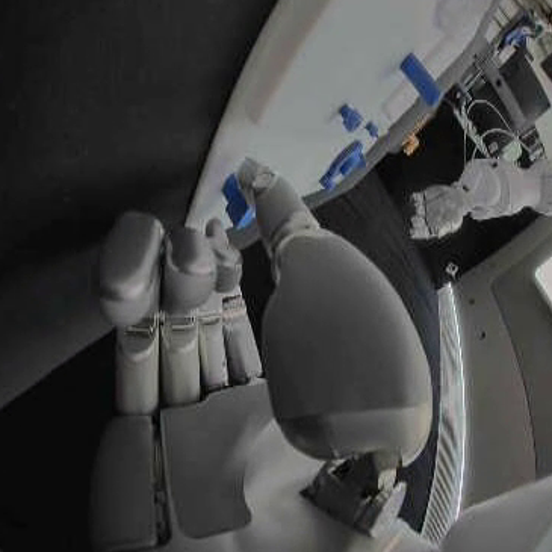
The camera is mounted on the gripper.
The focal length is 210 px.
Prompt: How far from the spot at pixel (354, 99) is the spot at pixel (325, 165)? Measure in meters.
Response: 0.139 m.

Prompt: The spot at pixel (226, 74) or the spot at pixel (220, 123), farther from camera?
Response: The spot at pixel (220, 123).

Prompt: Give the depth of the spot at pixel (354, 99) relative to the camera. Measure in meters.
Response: 0.123 m.

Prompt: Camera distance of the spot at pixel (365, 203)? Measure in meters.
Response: 1.692 m.

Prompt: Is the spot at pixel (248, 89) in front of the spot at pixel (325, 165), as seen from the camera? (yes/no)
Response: Yes.

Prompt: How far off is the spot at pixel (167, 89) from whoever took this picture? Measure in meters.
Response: 0.059 m.

